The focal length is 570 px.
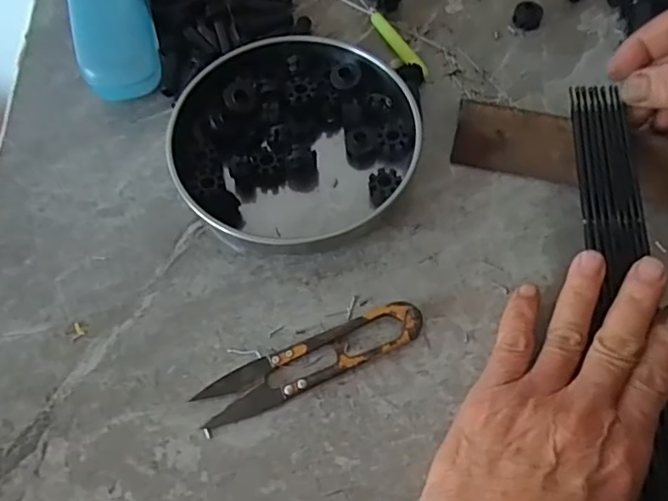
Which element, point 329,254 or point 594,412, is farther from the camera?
point 329,254

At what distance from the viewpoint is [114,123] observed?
14.44 inches

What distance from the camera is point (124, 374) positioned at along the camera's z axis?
29.2 centimetres

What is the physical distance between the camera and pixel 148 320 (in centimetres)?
30.4

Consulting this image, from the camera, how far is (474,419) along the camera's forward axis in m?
0.252

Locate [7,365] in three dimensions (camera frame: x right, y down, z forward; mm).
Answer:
(-166, 59, 296)

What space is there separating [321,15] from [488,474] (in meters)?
0.321

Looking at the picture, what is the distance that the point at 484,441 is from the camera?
0.798 feet

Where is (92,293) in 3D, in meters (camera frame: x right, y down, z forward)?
(-0.131, 0.023, 0.314)

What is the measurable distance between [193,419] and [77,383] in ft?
0.209

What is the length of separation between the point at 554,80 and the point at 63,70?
329 mm

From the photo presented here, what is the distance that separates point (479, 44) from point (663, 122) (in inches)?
5.12

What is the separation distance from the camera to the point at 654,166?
0.319 metres

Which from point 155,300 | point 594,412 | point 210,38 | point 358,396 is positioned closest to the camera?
point 594,412

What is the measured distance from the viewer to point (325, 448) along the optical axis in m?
0.271

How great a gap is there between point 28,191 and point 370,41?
0.777ft

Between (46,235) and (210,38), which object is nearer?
(46,235)

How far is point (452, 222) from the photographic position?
324 millimetres

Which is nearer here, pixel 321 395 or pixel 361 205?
pixel 321 395

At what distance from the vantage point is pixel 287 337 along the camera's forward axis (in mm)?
296

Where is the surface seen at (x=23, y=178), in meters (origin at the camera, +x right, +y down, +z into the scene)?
(-0.185, -0.043, 0.347)

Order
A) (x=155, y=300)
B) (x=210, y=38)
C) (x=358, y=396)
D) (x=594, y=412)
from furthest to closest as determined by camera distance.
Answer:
1. (x=210, y=38)
2. (x=155, y=300)
3. (x=358, y=396)
4. (x=594, y=412)

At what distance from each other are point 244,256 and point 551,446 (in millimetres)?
182
